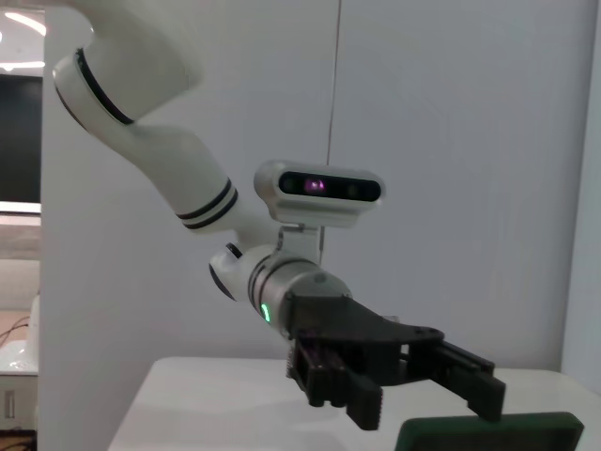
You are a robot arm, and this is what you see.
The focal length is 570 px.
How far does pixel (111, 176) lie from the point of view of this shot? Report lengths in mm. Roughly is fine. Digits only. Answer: 748
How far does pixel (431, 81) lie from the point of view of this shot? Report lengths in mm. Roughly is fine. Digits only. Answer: 790
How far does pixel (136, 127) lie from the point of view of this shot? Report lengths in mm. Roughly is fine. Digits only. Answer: 430
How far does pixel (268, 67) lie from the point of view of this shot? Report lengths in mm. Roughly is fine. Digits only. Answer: 747
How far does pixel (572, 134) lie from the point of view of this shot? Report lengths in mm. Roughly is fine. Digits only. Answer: 841
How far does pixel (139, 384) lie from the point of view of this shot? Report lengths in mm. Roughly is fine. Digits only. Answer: 794
